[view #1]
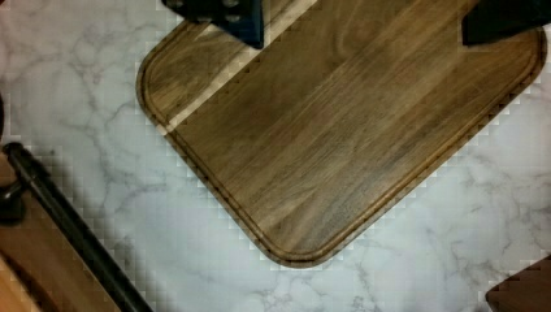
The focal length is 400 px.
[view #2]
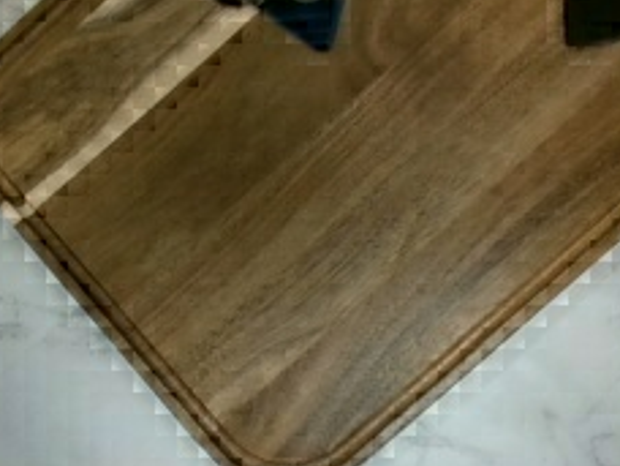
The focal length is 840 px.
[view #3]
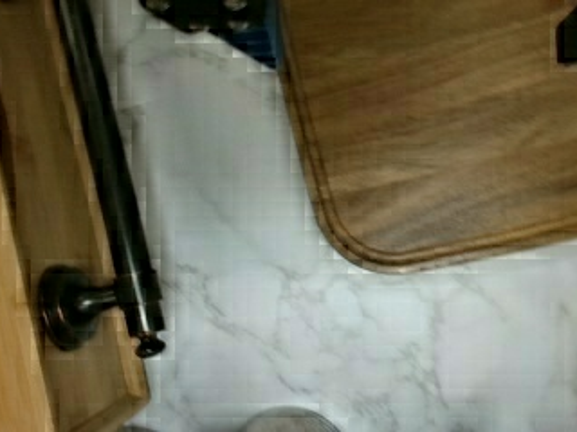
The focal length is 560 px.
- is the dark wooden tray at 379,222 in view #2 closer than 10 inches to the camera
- no
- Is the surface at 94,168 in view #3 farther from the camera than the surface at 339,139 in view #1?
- no
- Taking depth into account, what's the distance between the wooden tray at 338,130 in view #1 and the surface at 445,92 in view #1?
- 4.8 inches
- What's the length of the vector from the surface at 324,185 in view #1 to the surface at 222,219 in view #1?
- 4.8 inches
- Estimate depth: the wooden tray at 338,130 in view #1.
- 17.3 inches
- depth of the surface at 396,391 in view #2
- 17.7 inches
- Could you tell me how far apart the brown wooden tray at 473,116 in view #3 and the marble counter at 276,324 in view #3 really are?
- 8.1 inches
